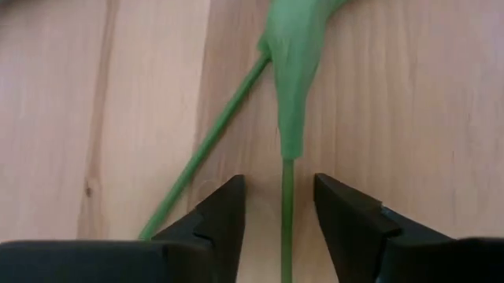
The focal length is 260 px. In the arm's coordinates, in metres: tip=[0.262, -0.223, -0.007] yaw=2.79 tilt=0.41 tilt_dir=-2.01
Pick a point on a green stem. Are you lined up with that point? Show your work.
Green stem: pixel (287, 212)
Going straight down, the gripper lands at: (275, 186)
Error right in the picture ≈ 0.005 m
Error up in the picture ≈ -0.012 m
Picture right, in the arm's axes = (cos(yaw), sin(yaw)) = (cos(2.79), sin(2.79)) = (-0.939, 0.344)
Picture up, in the arm's axes = (-sin(yaw), cos(yaw)) = (-0.344, -0.939)
Move = error right × picture right + error up × picture up = 0.005 × (-0.939, 0.344) + (-0.012) × (-0.344, -0.939) = (-0.001, 0.013) m
Target = tip + move = (0.262, -0.223) + (-0.001, 0.013) = (0.261, -0.210) m
Distance to move = √((-0.001)² + 0.013²) = 0.013 m
Lined up (within 0.02 m)? 0.013 < 0.02, so yes
